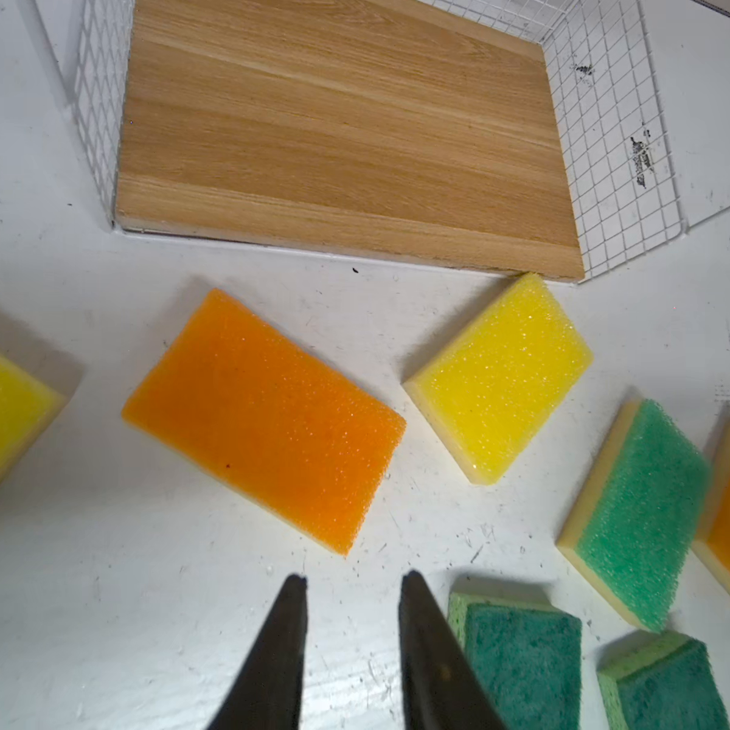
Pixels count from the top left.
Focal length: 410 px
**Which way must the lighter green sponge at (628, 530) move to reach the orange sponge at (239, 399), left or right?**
Left

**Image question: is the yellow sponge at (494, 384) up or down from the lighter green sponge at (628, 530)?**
Up

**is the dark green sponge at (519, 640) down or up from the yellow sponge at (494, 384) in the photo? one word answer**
Down

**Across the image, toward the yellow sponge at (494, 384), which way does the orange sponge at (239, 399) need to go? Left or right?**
Right

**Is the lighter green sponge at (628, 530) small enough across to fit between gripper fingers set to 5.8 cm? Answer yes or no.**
No

